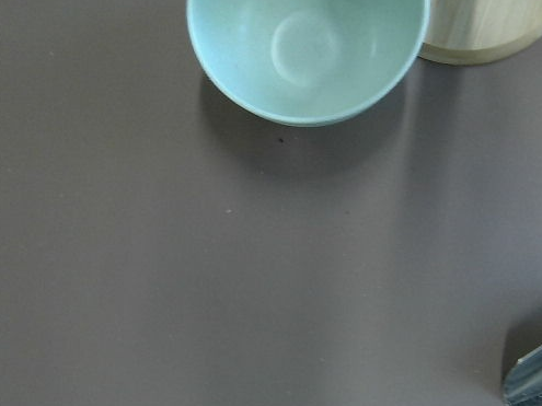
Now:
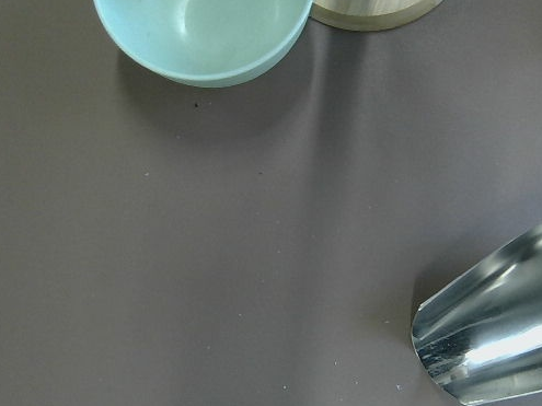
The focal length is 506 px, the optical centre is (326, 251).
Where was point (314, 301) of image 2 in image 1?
[400, 348]
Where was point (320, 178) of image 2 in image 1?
[409, 220]
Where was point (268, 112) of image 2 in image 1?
[356, 148]
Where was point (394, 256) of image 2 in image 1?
[486, 304]
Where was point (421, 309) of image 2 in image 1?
[518, 364]
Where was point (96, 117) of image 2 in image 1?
[177, 149]
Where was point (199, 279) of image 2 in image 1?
[281, 321]
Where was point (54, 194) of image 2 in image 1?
[132, 228]
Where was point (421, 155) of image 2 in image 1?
[516, 199]
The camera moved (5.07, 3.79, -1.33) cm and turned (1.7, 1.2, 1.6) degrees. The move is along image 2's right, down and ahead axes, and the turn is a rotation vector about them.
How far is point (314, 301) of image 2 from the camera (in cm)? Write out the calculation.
In image 1: (400, 348)
Lens distortion: small
Corrected for the turn = (400, 348) rotated by (-1.7, -1.2, -1.6) degrees = (393, 361)
Disparity in x = 393 - 314 = 79 px
Pixels from centre = 393 - 326 = 67 px
Depth = (focal length · move right - pixels from centre · move ahead) / disparity = (506 · 5.07 - 67 · (-1.33)) / 79 = (2565.42 - (-89.11)) / 79 = 2654.53 / 79 = 33.6 cm
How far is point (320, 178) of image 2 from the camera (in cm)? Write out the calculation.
In image 1: (409, 220)
Lens distortion: small
Corrected for the turn = (409, 220) rotated by (-1.7, -1.2, -1.6) degrees = (397, 233)
Disparity in x = 397 - 320 = 77 px
Pixels from centre = 397 - 326 = 71 px
Depth = (focal length · move right - pixels from centre · move ahead) / disparity = (506 · 5.07 - 71 · (-1.33)) / 77 = (2565.42 - (-94.43)) / 77 = 2659.85 / 77 = 34.5 cm
